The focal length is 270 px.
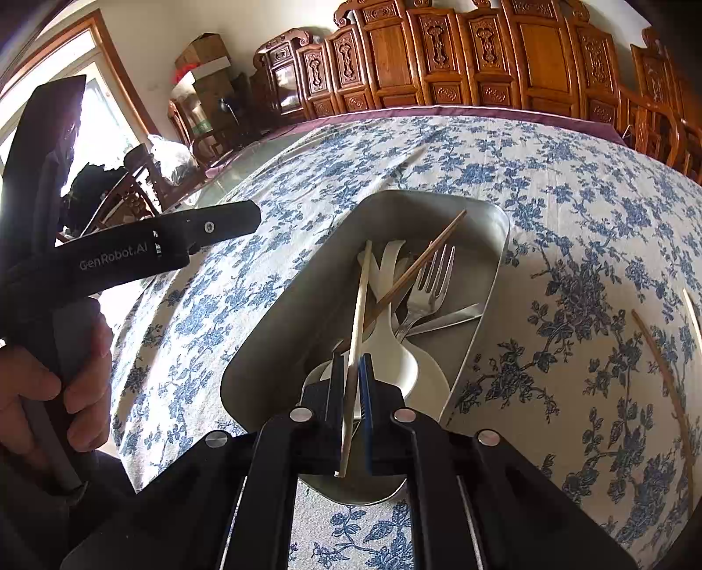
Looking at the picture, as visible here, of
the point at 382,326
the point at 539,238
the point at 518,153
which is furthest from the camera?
the point at 518,153

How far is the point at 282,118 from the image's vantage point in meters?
1.43

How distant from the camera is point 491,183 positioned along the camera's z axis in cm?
27.2

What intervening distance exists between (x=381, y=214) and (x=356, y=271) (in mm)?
55

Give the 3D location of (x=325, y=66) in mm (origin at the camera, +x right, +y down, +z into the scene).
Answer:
(-127, -1236, 1060)

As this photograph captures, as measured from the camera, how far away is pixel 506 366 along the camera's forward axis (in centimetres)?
15.0

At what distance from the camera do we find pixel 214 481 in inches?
1.97

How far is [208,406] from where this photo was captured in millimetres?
199

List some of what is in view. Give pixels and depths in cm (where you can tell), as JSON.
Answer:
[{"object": "fork", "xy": [432, 281], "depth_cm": 19.5}, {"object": "knife", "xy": [448, 320], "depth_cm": 17.9}, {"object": "metal tray", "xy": [395, 195], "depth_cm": 21.6}, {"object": "brown chopstick", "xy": [421, 259], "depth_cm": 17.6}, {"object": "pale chopstick", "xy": [358, 316]}]

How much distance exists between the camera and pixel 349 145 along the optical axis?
1.576 feet

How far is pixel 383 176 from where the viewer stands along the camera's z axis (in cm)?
34.4

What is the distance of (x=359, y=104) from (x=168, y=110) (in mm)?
1425

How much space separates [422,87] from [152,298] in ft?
4.13

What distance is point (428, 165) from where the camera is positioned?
33.6 cm

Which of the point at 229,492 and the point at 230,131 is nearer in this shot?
the point at 229,492

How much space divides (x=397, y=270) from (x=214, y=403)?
0.632 ft

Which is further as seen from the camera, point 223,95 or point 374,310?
point 223,95

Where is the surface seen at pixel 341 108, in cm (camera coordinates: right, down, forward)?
(-4.2, -100.6, 119.7)
